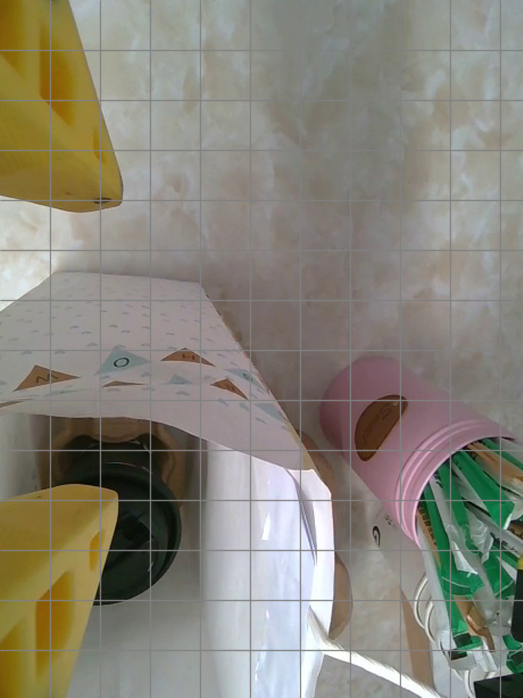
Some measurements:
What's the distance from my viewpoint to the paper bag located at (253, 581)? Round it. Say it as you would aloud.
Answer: Twenty-one centimetres
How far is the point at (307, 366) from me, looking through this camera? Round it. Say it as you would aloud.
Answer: Forty-one centimetres
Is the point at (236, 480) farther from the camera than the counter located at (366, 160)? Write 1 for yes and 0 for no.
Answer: 0
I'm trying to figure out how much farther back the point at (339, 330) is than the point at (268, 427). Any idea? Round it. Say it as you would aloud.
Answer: Twenty-nine centimetres
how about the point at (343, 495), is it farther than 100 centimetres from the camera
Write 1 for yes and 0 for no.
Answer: 0
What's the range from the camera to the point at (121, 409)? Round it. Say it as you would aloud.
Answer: Ten centimetres
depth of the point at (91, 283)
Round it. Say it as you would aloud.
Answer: Twenty-seven centimetres
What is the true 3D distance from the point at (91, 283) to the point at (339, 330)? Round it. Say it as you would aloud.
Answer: Twenty-two centimetres
